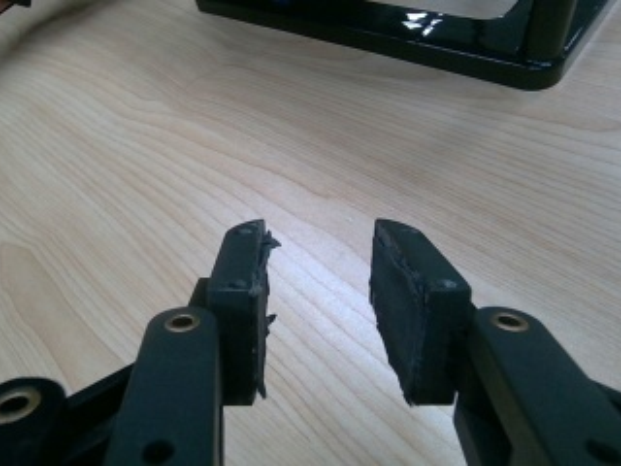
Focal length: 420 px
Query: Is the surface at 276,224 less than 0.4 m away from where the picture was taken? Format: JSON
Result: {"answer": true}
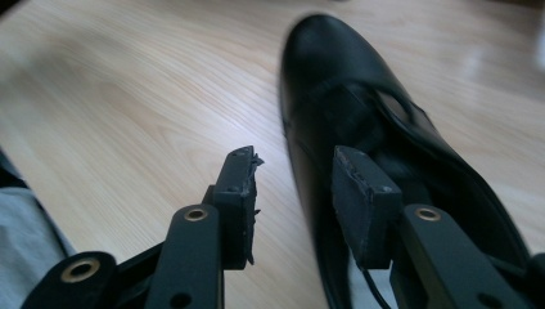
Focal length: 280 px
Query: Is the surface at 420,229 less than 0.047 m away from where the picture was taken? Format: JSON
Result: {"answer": false}
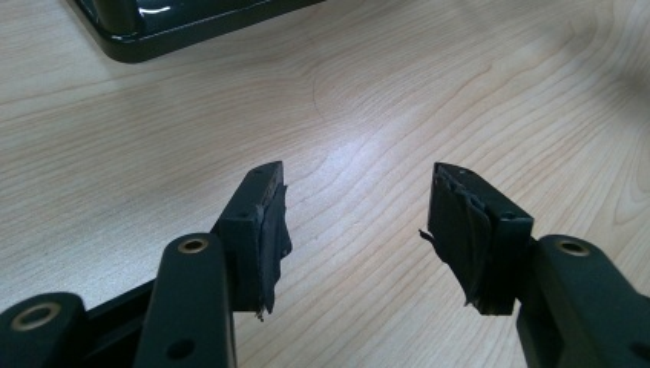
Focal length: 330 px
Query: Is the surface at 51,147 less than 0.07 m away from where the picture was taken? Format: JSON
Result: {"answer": false}
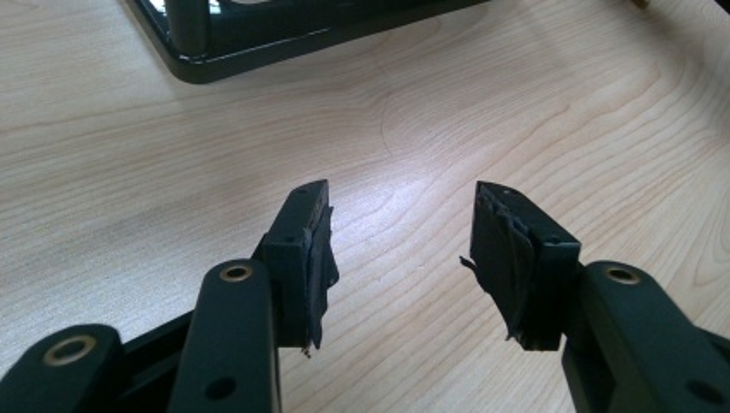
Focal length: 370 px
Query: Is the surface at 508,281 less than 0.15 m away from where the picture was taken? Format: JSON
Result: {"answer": true}
